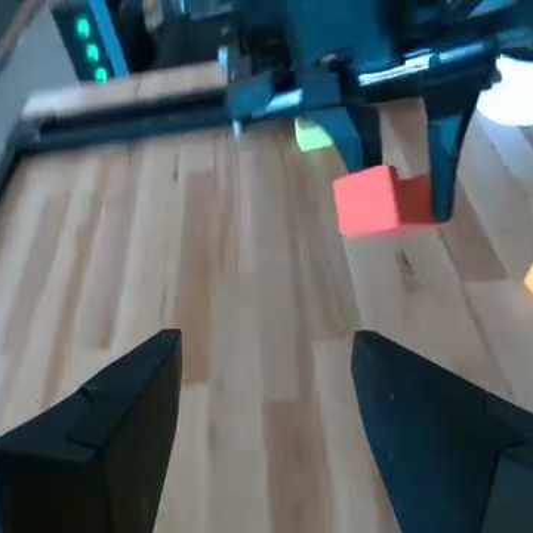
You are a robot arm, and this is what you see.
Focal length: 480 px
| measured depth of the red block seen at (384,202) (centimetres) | 22.5 |
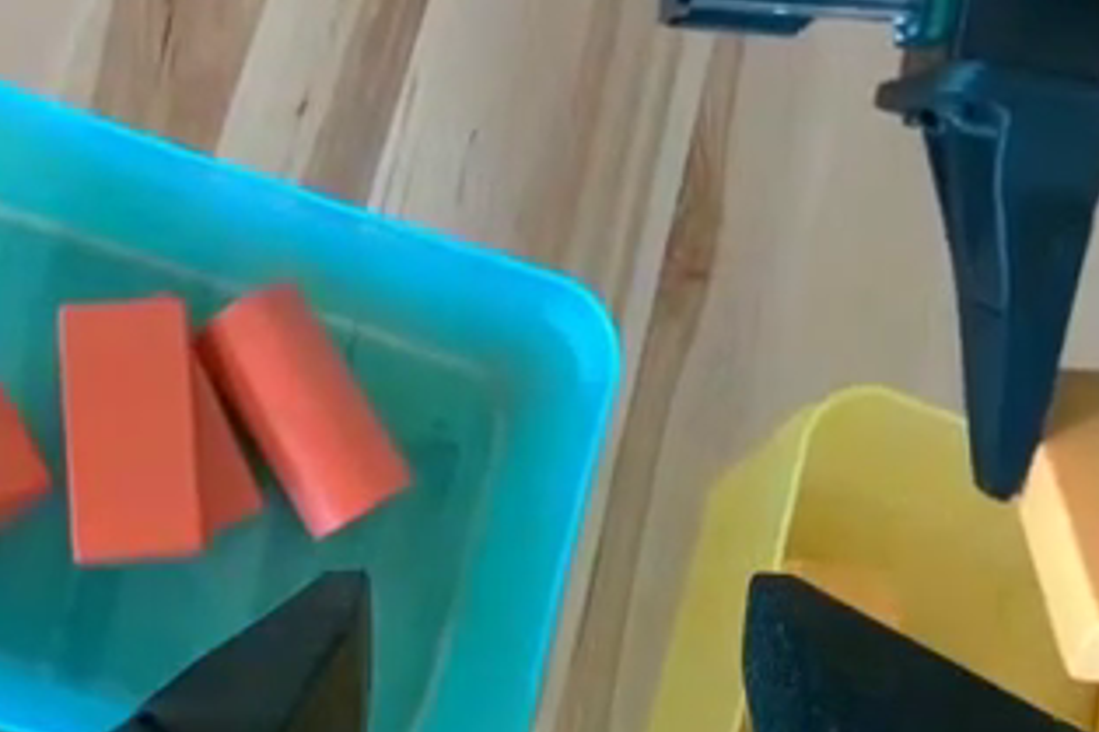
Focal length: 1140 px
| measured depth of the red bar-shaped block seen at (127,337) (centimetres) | 27.2 |
